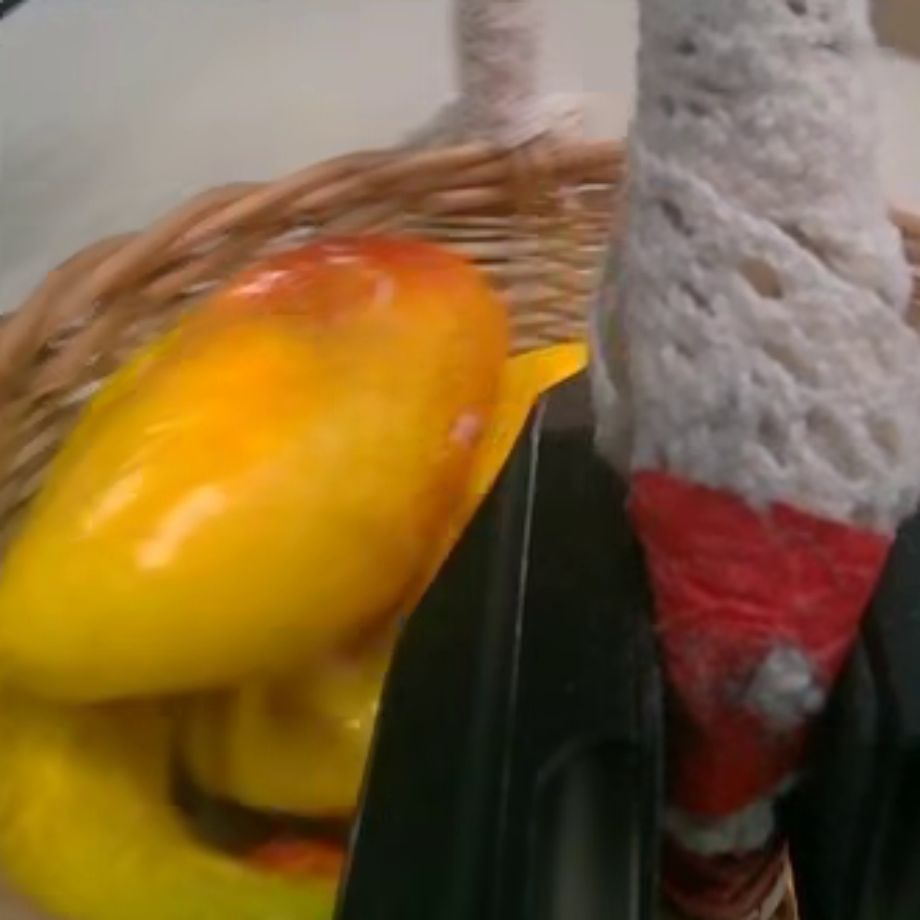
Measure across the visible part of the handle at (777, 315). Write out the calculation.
Physical size ≈ 1.8 cm
Edge pixels: (598, 315), (907, 315)
Apparent size = 907 - 598 = 309 px
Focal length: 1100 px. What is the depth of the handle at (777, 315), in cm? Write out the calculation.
Distance = focal length · physical size / apparent size = 1100 · 1.8 / 309 = 6.4 cm
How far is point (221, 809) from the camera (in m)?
0.16
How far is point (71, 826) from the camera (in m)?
0.14
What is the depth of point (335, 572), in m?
0.16
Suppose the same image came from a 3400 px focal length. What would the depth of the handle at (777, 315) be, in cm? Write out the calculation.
Distance = focal length · physical size / apparent size = 3400 · 1.8 / 309 = 19.8 cm
